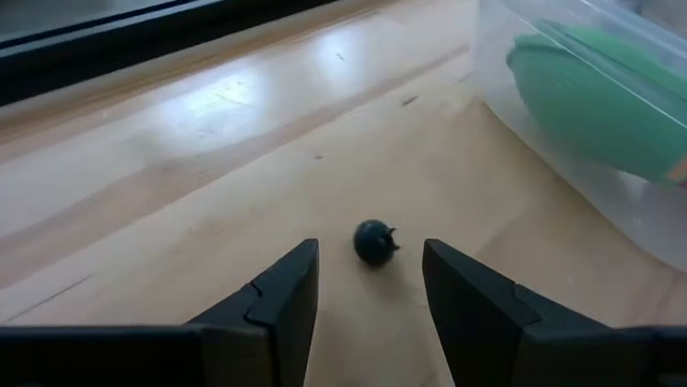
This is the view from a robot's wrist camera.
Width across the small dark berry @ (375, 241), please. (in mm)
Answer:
16 mm.
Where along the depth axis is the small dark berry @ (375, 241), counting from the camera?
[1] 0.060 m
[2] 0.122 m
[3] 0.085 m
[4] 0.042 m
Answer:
2
